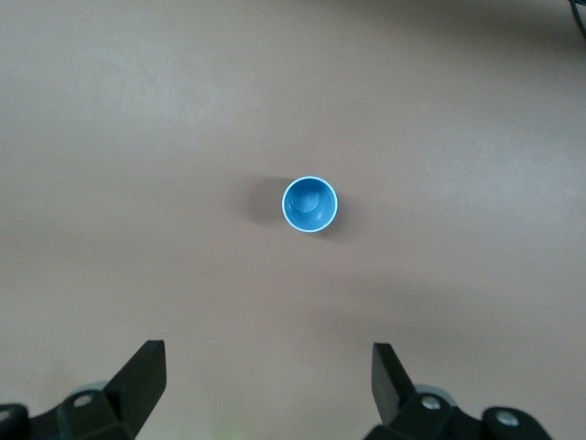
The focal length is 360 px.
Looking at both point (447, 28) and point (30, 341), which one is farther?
point (30, 341)

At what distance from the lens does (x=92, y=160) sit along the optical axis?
586 mm

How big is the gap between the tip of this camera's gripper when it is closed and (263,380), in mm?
542

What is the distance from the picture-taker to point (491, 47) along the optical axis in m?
0.57

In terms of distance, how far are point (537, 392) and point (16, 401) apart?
3.180ft

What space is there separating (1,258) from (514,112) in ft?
2.98

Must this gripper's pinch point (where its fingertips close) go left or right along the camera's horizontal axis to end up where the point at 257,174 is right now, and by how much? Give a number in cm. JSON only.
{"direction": "left", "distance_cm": 5.2}

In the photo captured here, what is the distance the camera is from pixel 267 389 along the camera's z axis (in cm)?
65.3

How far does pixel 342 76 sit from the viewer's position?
1.875 feet

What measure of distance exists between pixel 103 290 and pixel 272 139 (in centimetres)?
39.5

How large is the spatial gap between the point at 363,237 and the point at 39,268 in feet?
1.85

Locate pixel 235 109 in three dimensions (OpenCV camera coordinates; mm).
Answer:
(-97, -182, 577)

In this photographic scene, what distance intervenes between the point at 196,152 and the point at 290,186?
18.7 cm

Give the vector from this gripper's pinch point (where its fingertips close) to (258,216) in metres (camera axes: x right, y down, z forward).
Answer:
(-0.052, -0.068, 0.441)

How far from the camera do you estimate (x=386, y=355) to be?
13.3cm

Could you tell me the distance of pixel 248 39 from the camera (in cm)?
56.2

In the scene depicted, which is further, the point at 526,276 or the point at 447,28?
the point at 526,276

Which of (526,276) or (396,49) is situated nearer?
(396,49)

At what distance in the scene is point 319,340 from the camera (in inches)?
25.18

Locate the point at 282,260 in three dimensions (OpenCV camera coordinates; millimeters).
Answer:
(-22, 68, 616)

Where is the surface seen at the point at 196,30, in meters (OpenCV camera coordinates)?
(-0.157, -0.303, 0.559)

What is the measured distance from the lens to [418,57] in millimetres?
568

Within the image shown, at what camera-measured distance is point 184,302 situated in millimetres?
625

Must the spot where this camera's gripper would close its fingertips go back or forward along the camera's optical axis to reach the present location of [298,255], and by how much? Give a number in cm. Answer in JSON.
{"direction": "forward", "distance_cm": 45.2}

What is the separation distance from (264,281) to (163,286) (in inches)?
6.98
